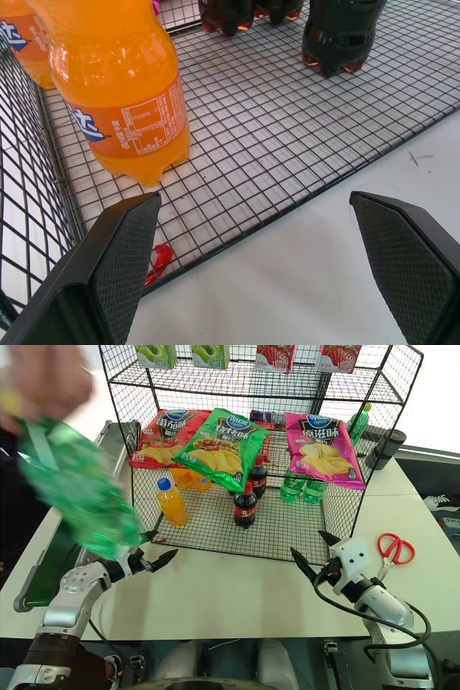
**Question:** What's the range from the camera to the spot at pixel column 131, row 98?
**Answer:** 13.9 cm

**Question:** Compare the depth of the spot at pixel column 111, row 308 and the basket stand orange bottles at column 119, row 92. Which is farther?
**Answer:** the basket stand orange bottles at column 119, row 92

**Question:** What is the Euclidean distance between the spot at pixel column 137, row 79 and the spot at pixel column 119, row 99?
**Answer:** 1.3 cm

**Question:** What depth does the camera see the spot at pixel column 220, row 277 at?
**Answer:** 14.7 cm

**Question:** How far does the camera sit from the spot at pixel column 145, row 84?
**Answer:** 13.8 cm

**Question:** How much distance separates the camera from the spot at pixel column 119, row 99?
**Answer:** 13.7 cm

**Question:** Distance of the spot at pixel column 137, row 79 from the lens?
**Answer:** 13.5 cm

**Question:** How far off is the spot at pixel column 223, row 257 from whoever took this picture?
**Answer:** 15.4 cm

